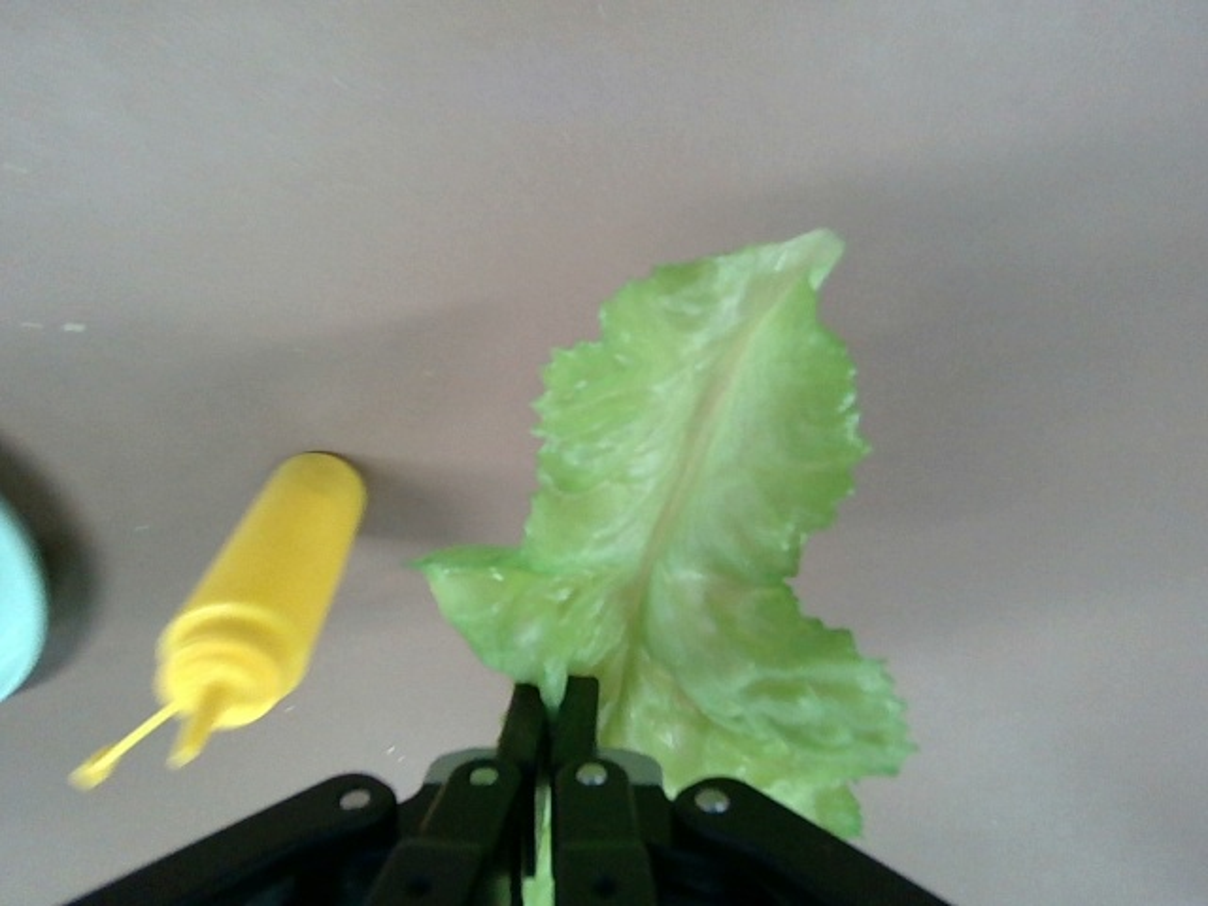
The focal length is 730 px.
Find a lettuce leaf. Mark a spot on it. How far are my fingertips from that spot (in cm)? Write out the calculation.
Where the fingertips would meet: at (560, 721), depth ≈ 16.4 cm
Lettuce leaf: at (703, 444), depth ≈ 16.7 cm
Ahead = object depth - fingertip depth = 16.7 - 16.4 = 0.3 cm
Right of the fingertips ≈ 3.2 cm
Down from the fingertips ≈ -6.2 cm
Distance = √(ahead² + right² + down²) = √(0.3² + 3.2² + (-6.2)²) = 7.0 cm
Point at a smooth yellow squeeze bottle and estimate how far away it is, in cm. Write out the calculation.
Pixel: (236, 646)
Edges: (186, 605), (297, 683)
Apparent size = √((297 - 186)² + (683 - 605)²) = 136 px
Real size ≈ 4.7 cm
Distance from the camera = focal length · real size / apparent size = 730 · 4.7 / 136 = 25.2 cm
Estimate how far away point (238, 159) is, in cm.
31.6
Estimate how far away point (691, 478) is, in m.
0.168
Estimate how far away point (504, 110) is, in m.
0.317
